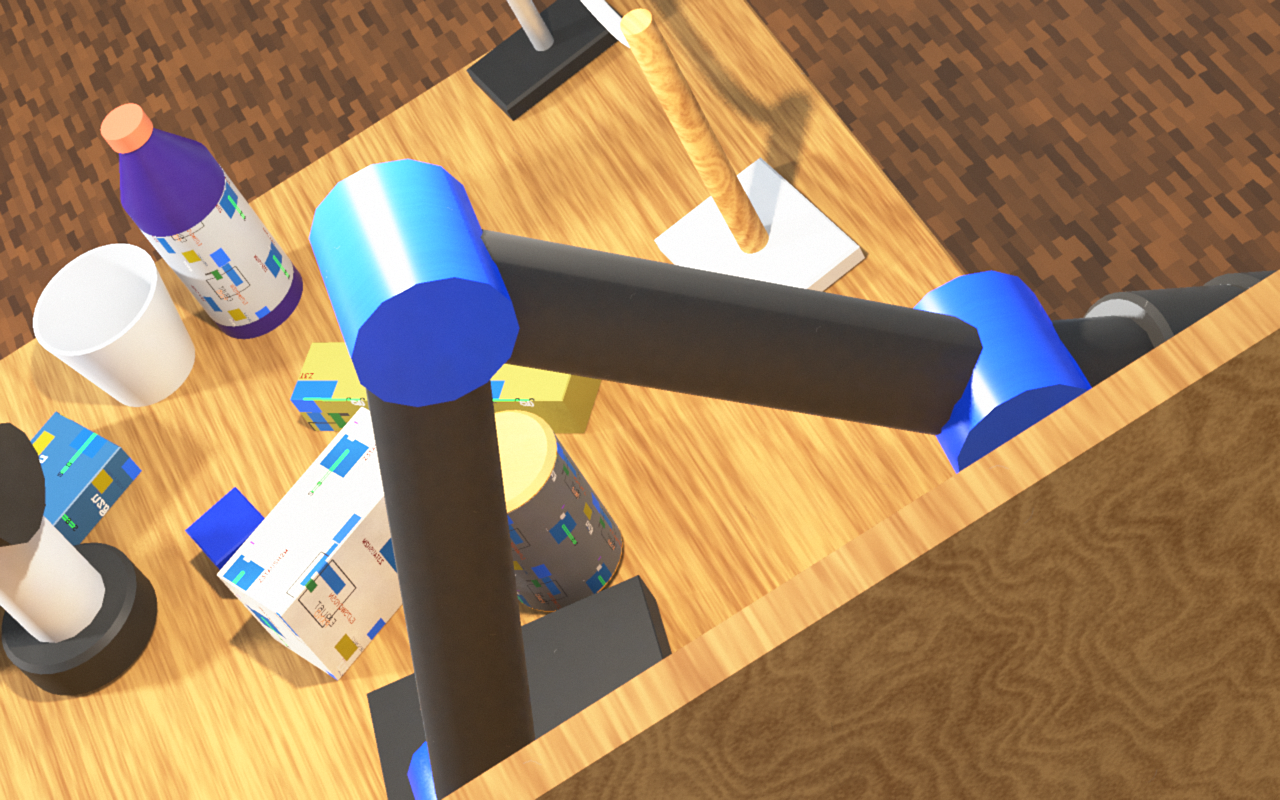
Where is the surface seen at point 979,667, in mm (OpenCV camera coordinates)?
(115, 91, 940)

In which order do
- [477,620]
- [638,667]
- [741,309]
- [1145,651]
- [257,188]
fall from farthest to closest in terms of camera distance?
[257,188]
[638,667]
[477,620]
[741,309]
[1145,651]

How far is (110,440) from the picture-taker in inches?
73.37

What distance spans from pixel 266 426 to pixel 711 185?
352 mm

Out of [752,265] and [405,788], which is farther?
[752,265]

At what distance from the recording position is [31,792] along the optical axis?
1.707 metres

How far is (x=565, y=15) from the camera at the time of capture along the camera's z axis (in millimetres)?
1922

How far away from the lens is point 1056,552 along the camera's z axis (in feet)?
3.005

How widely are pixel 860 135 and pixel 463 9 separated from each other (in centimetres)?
56.2

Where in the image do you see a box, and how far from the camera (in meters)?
(324, 557), 1.625 meters

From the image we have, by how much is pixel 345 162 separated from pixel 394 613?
39.6 centimetres

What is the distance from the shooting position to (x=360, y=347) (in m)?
1.063

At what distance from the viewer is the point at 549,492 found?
156.3cm

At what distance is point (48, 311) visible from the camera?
1.853 m

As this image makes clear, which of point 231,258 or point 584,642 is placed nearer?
point 584,642

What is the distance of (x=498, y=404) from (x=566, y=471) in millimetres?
144

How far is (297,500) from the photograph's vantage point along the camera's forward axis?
1.660m

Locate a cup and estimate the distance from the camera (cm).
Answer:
(103, 311), 188.6 cm

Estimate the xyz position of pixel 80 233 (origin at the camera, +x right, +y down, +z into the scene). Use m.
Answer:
(-0.627, -0.187, 3.109)
